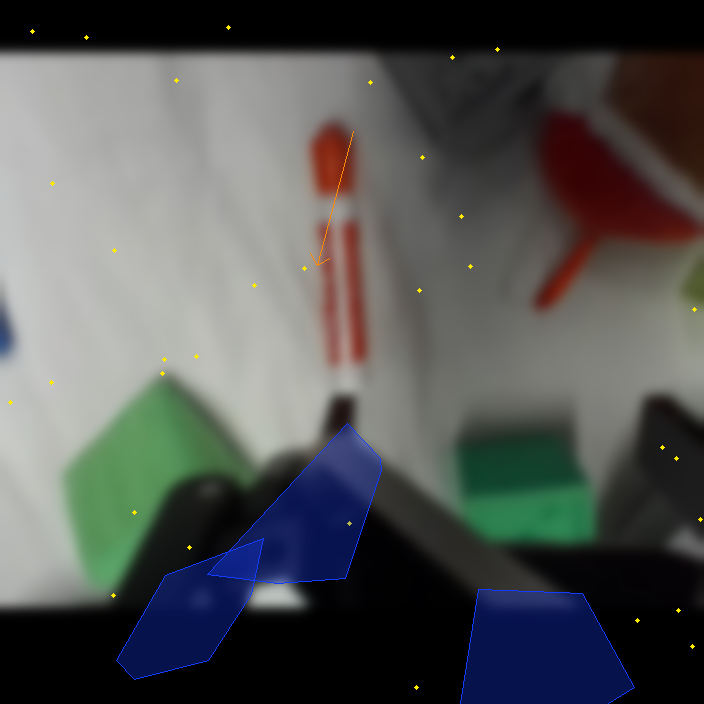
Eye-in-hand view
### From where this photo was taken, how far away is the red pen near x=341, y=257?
9.3 inches

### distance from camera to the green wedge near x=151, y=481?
10.0 inches

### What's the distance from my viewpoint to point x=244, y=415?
10.9 inches

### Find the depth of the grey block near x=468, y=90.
8.2 inches

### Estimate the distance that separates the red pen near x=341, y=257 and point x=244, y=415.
3.9 inches

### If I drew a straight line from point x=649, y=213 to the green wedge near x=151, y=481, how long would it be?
9.4 inches

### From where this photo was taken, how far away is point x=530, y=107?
8.8 inches

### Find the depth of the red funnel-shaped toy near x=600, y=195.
7.8 inches

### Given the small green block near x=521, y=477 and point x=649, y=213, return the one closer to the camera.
Point x=649, y=213

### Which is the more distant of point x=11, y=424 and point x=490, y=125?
Point x=11, y=424

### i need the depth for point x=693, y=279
9.0 inches

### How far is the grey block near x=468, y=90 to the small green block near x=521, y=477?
6.5 inches

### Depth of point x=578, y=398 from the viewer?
10.1 inches

